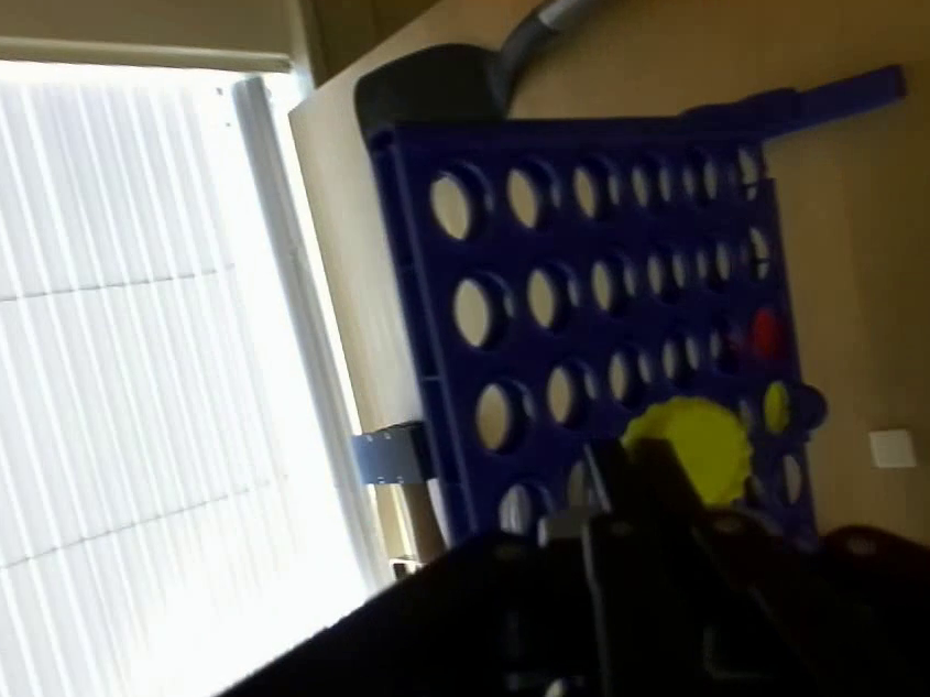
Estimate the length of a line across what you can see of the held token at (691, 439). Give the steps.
Real size ≈ 2.6 cm
Endpoints: (648, 408), (747, 479)
Size in pixels = sqrt((747 - 648)^2 + (479 - 408)^2) = 122 px
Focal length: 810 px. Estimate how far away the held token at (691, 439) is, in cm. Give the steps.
Distance from the camera = focal length * real size / size in pixels = 810 * 2.6 / 122 = 17.3 cm
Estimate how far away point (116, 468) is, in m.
0.686
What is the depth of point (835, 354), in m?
0.406
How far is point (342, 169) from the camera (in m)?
0.706
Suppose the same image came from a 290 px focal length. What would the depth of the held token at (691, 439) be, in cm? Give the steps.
Distance from the camera = focal length * real size / size in pixels = 290 * 2.6 / 122 = 6.2 cm
